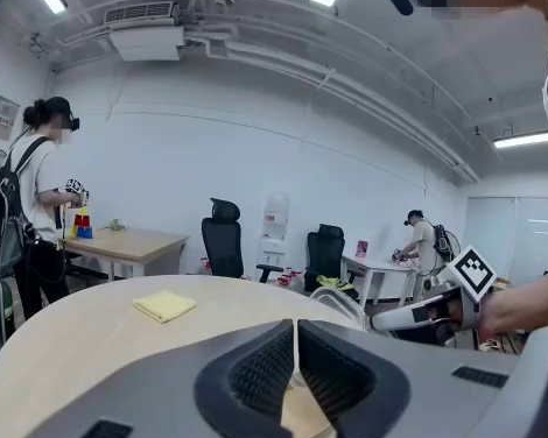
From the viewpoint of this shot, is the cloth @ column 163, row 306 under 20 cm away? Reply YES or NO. NO.
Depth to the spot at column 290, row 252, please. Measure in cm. 210.4 cm.
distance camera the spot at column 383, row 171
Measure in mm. 2278 mm.
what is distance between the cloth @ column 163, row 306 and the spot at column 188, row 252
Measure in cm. 160.2 cm.
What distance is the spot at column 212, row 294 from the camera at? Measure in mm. 628 mm.
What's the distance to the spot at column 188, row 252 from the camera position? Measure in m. 1.909 m.
